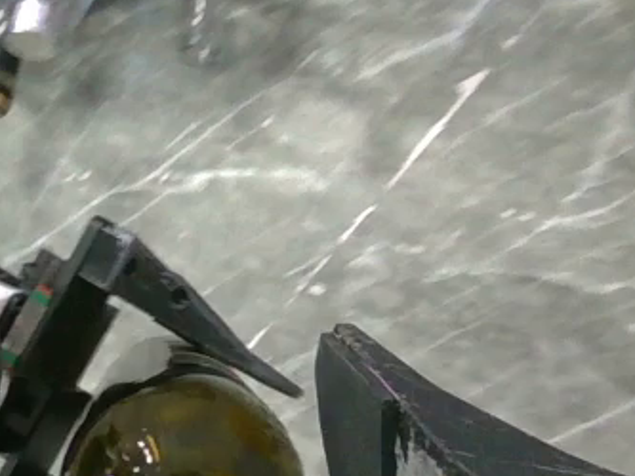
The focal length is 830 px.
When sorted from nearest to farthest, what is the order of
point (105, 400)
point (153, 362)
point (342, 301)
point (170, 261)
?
point (105, 400), point (153, 362), point (342, 301), point (170, 261)

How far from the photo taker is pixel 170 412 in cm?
23.0

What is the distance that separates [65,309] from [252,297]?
0.264 metres

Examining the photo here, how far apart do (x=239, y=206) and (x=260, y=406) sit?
0.325m

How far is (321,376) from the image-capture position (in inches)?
5.88

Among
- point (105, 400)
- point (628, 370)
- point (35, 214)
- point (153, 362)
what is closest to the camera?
point (105, 400)

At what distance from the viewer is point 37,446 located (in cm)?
30.6

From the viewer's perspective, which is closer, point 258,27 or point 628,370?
point 628,370

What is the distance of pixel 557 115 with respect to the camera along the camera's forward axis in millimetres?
525

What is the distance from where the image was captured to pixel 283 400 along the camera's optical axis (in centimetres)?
50.7

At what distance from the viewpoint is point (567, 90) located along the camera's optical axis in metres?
0.529

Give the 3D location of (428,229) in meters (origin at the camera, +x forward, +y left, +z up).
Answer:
(0.522, -0.065, 0.005)

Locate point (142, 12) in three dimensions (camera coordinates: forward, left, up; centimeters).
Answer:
(64.6, 14.1, 18.1)

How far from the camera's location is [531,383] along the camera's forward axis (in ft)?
1.562

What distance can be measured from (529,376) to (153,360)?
0.867 feet

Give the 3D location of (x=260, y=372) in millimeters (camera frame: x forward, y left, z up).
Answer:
(335, 24, -54)

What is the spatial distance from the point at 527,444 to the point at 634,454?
1.296ft

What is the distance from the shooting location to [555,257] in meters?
0.496

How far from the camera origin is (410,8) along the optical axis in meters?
0.579

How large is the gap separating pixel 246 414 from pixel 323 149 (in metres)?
0.339

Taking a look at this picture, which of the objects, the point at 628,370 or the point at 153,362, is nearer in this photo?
the point at 153,362

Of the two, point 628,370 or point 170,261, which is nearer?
point 628,370

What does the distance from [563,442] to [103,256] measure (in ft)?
0.959
